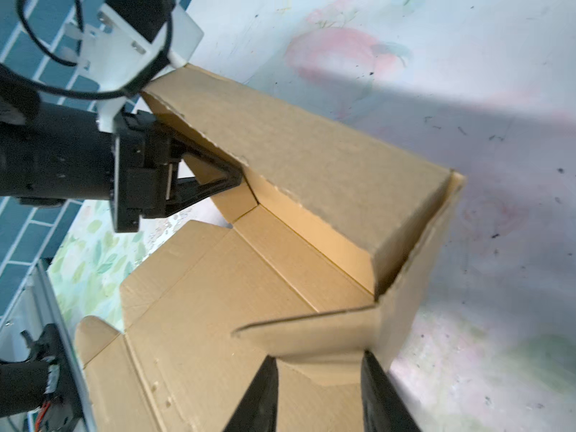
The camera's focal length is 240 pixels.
the point at (125, 330) distance from the point at (319, 31) (m): 0.41
the point at (506, 392) depth value (m): 0.13
estimated depth of the point at (166, 356) (m): 0.25
depth of the point at (125, 330) (m): 0.28
